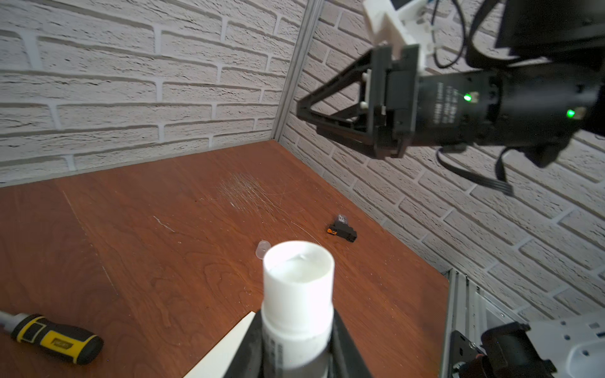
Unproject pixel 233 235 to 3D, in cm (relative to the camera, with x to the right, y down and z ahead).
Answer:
(-13.1, 7.4, 43.9)

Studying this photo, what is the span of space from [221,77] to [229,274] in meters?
0.47

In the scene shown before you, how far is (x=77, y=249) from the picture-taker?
32.1 cm

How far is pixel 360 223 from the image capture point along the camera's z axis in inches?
24.69

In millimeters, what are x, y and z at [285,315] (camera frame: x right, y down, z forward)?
(-4, 34, 65)

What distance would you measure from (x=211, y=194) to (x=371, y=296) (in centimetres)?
41.6

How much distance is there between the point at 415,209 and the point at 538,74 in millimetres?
537

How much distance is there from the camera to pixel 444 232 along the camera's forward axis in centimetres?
61.3

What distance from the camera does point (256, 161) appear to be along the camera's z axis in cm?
66.9

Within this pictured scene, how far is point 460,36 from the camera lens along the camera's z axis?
18.51 inches

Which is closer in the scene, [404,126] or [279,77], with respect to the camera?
[404,126]

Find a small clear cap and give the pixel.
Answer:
(262, 249)

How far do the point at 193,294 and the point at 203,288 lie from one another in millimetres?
18

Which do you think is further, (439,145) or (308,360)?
(439,145)

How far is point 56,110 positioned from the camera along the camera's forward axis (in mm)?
370

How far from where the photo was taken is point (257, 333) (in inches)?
3.09

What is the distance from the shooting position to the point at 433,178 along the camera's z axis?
586mm

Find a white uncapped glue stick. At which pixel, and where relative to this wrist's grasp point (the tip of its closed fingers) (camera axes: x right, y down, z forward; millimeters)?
(298, 294), offset (1, -24, -31)

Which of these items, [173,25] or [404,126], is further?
[173,25]

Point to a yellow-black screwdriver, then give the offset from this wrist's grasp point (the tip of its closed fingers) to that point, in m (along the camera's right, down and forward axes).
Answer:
(55, 339), offset (-0.258, 0.091, 0.133)
